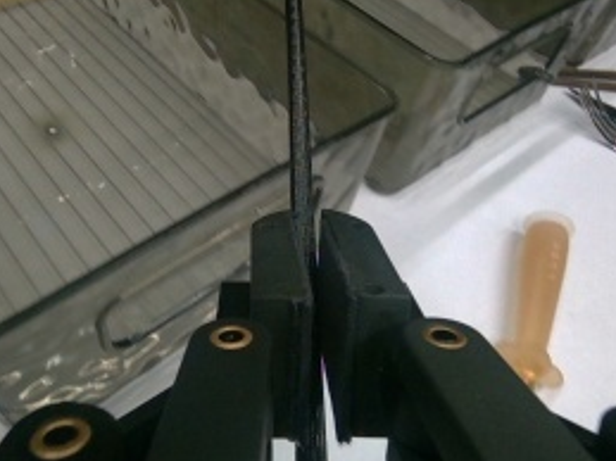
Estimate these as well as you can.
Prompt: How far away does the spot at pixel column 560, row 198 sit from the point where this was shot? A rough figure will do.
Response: 28 centimeters

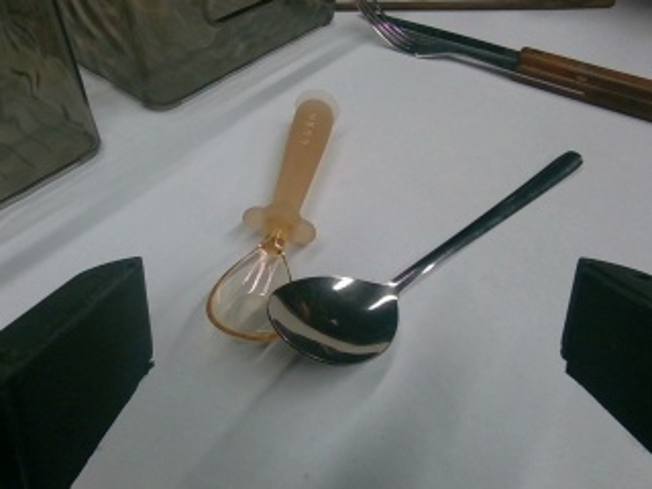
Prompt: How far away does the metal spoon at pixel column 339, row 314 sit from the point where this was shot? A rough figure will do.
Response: 13 centimeters

